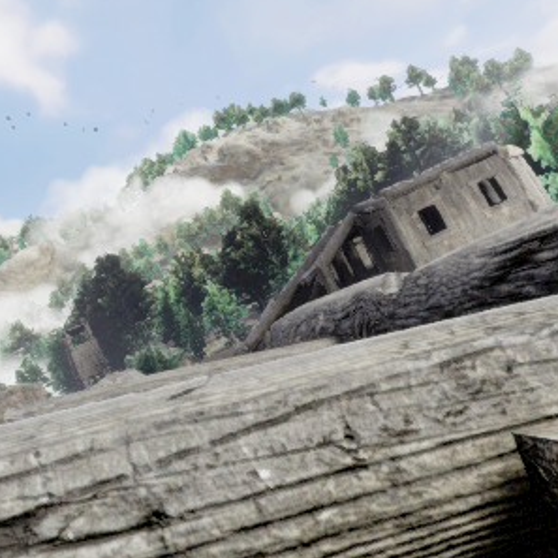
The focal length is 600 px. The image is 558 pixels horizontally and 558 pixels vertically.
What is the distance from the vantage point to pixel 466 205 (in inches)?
806

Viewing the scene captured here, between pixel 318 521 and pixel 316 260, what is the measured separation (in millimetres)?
22808

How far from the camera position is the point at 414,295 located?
7.86ft

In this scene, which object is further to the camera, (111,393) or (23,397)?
(23,397)

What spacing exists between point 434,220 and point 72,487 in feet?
73.8

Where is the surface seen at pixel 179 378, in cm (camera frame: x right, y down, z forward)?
(-53, 52, 311)

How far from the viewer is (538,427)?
1009 millimetres

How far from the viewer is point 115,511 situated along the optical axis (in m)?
0.88

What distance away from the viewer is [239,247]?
65951 millimetres

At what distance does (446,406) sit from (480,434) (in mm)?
64

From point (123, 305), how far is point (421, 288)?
7544 centimetres

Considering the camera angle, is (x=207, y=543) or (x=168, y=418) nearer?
(x=207, y=543)

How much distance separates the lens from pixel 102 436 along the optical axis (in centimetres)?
93

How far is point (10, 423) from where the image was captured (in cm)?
103

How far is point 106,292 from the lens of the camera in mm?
75386

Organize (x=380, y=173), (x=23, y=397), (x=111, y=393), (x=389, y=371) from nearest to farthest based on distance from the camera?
(x=389, y=371) < (x=111, y=393) < (x=23, y=397) < (x=380, y=173)

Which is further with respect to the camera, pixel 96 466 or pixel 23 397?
pixel 23 397

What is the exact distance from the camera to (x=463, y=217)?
2035 centimetres

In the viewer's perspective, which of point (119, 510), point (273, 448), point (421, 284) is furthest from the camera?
point (421, 284)

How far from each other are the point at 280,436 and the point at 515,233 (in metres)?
1.08

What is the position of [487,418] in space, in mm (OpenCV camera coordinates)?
(330, 223, 1010)

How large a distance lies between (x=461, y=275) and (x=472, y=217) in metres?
19.4

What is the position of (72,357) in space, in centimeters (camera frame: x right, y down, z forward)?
(-2441, 923, 6883)
